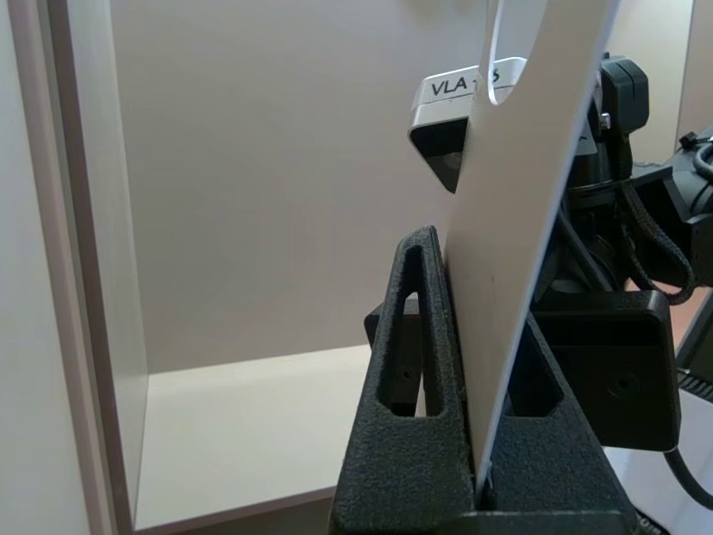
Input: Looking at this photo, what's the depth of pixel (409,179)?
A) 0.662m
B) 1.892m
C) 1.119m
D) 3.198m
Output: C)
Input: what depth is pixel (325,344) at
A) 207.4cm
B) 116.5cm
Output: B)
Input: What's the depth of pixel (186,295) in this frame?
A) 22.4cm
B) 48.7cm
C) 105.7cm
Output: C)
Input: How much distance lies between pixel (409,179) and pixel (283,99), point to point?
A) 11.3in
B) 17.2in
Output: A)
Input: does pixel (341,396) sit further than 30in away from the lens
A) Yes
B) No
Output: A)
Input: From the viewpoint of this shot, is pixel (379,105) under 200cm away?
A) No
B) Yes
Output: B)
